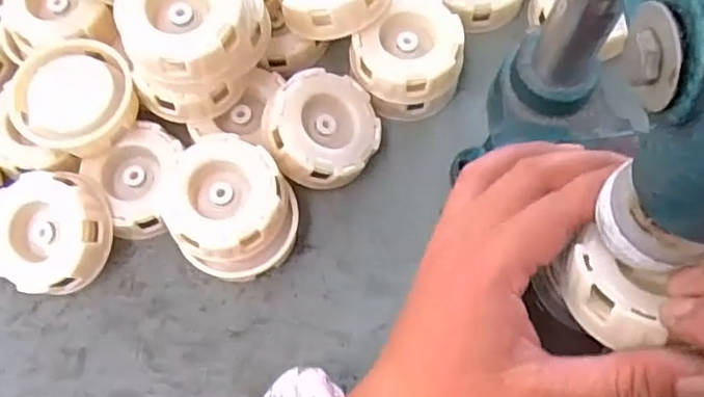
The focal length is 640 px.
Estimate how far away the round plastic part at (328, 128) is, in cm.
34.6
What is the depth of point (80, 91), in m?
0.340
